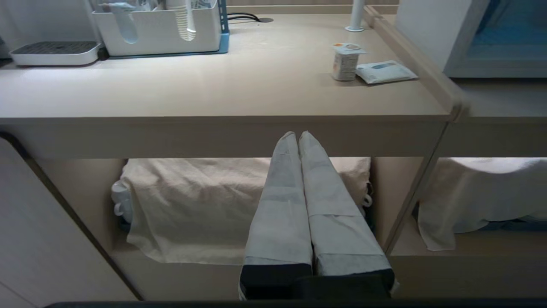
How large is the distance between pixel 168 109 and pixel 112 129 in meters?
0.108

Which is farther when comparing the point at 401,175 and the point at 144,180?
the point at 144,180

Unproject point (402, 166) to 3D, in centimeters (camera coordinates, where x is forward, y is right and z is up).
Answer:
(65.3, 30.3, -2.1)

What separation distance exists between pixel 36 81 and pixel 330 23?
80.1cm

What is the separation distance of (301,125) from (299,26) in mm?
523

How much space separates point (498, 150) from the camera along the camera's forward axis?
536 mm

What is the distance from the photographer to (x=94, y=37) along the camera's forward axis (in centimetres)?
70.4

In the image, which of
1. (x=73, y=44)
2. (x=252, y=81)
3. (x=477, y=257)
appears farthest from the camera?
(x=477, y=257)

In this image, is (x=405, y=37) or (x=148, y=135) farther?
(x=405, y=37)

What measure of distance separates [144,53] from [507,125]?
2.602 feet

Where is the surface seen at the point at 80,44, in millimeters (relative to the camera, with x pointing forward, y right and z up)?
(697, -484, 283)

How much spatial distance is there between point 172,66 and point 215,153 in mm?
264

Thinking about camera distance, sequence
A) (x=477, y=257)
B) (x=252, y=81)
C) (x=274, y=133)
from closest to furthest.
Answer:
(x=274, y=133), (x=252, y=81), (x=477, y=257)

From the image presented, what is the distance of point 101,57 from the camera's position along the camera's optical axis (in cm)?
68.3

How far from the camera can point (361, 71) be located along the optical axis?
60.1cm

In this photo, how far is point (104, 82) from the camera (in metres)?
0.591

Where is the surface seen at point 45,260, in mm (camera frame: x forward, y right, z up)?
(803, -661, -299)

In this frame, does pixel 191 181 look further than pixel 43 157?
Yes

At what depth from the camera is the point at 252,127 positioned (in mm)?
497

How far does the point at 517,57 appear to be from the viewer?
53.7cm

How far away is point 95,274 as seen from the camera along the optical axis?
859 millimetres

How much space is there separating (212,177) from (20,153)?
16.57 inches

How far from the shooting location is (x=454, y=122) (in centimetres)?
49.6
